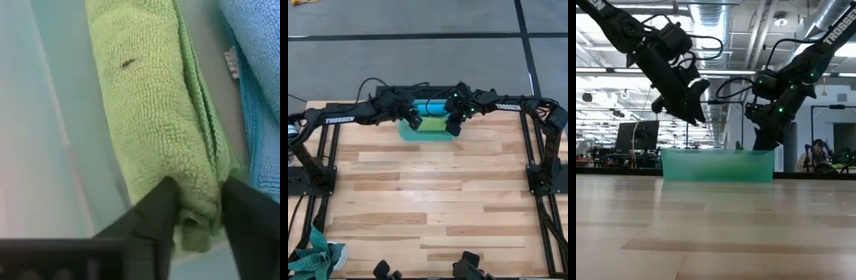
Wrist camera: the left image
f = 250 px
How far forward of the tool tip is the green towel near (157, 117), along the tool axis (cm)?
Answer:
1.5 centimeters
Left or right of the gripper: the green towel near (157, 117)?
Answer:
left
